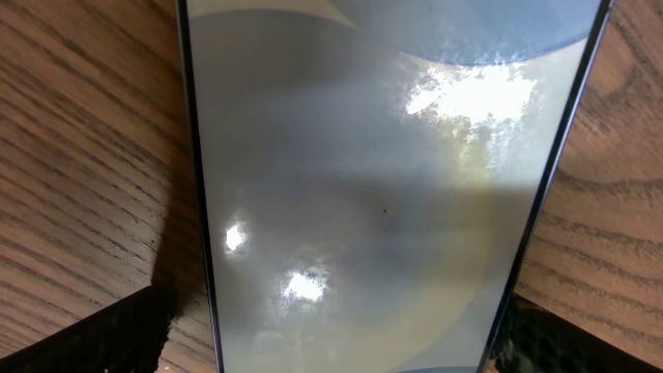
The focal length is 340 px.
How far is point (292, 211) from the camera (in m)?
0.083
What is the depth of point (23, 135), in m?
0.078
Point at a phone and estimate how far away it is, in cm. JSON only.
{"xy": [383, 108], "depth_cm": 7.3}
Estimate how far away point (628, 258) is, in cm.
9.0
